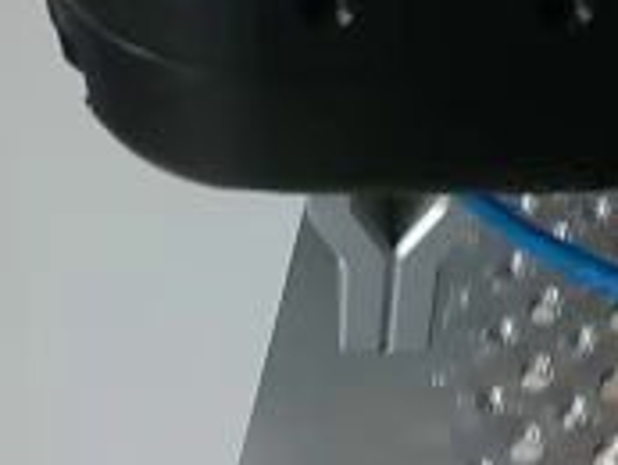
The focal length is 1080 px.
How far is it from pixel (155, 370) over to pixel (559, 355)? Answer in mm.
~116 millimetres
Please determine how far apart pixel (326, 452) and pixel (480, 427) are. Answer in mm.
~40 millimetres
Give me the depth of pixel (155, 370). Answer in mm.
~315 millimetres
